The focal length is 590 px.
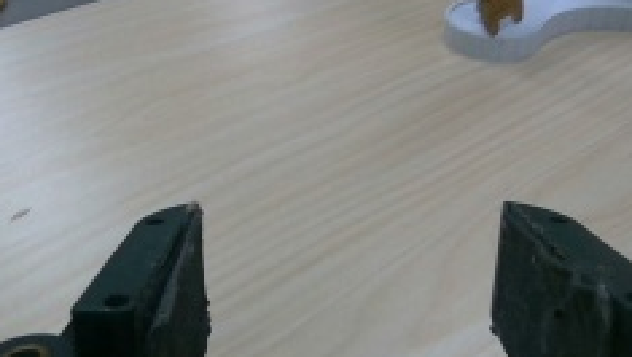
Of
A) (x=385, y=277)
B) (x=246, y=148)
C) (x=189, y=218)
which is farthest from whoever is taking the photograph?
(x=246, y=148)

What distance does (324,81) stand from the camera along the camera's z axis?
13.11 inches

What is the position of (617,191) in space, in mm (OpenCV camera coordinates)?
(134, 6, 261)

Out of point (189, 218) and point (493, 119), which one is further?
point (493, 119)

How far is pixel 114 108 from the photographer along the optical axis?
12.43 inches

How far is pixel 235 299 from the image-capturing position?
21.7 centimetres

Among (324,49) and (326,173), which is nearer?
(326,173)

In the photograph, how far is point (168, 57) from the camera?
0.357m

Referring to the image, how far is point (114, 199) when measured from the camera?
26.0 centimetres

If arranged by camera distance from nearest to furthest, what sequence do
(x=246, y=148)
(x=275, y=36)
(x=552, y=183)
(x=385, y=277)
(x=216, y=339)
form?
(x=216, y=339)
(x=385, y=277)
(x=552, y=183)
(x=246, y=148)
(x=275, y=36)

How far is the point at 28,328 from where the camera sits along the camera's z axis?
0.679ft

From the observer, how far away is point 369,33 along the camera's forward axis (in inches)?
14.85

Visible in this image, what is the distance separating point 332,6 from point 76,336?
36.8 centimetres

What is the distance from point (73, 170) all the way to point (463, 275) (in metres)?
0.184

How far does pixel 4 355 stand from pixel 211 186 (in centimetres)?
20.0

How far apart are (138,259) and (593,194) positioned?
0.231 metres

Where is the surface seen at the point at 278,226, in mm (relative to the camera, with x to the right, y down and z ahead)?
(-16, 21, 246)

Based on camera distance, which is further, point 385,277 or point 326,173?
point 326,173

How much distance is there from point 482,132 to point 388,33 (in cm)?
11.3

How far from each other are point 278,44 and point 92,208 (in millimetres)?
167

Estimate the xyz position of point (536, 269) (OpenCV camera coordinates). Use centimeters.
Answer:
(3.4, 1.4, 8.9)

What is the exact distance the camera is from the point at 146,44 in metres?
0.372

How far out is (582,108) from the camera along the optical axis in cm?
31.1
